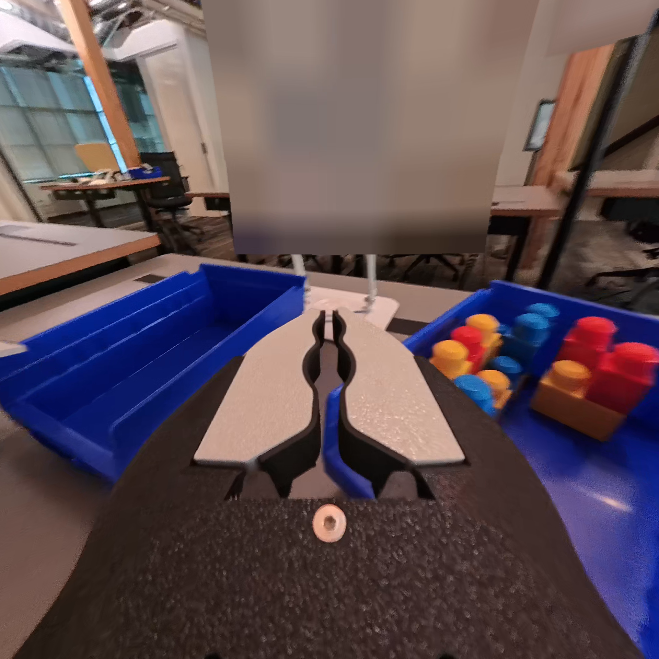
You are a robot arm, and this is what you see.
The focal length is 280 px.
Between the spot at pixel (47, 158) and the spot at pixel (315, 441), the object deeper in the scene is the spot at pixel (47, 158).
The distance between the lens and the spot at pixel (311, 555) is 0.05m.
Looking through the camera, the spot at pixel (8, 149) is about 4.47m away.
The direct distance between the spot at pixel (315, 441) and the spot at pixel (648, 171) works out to 2.46m.
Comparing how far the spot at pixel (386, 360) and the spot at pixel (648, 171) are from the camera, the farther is the spot at pixel (648, 171).
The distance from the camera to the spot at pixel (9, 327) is 0.54m.
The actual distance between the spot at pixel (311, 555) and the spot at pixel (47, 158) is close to 7.59m.
